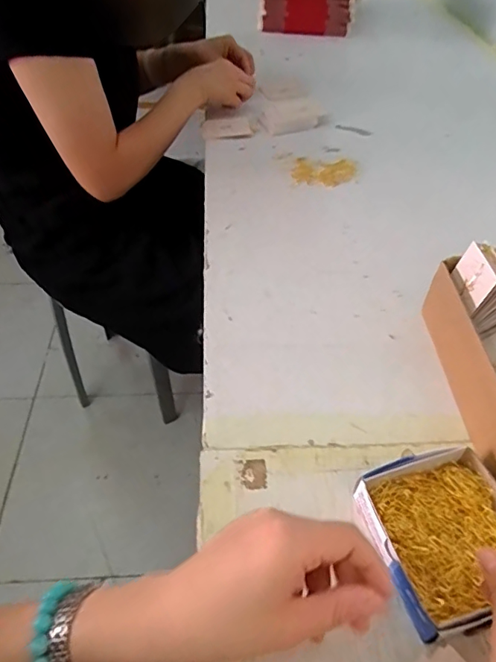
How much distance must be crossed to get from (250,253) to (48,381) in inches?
39.95

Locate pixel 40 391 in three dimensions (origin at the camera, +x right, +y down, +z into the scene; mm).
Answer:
(-581, 170, 1371)

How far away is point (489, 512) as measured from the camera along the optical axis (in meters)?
0.37

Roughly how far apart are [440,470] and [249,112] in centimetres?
71.0

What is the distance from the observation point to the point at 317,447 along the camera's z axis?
423 mm

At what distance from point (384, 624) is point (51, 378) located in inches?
49.72

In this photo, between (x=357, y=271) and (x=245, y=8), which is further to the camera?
(x=245, y=8)

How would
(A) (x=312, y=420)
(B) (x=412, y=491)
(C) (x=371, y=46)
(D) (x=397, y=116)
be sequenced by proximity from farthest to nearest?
(C) (x=371, y=46), (D) (x=397, y=116), (A) (x=312, y=420), (B) (x=412, y=491)

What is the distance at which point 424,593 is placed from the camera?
341mm

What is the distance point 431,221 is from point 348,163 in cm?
17.5

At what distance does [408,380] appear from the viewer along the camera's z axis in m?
0.48

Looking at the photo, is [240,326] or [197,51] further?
[197,51]

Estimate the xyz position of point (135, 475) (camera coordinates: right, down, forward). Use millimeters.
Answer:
(-277, 358, 1214)

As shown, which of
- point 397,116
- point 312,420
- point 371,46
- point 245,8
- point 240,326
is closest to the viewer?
point 312,420

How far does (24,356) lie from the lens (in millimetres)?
1480

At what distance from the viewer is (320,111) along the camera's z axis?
865mm

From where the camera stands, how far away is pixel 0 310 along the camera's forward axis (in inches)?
62.92

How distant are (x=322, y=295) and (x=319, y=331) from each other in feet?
0.17

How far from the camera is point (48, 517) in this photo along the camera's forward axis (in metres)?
1.15

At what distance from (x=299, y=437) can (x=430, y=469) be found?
0.11 meters

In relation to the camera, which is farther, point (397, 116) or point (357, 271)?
point (397, 116)

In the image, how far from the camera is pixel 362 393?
1.524 ft

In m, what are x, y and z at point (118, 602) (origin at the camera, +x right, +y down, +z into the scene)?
(-0.072, 0.151, 0.275)
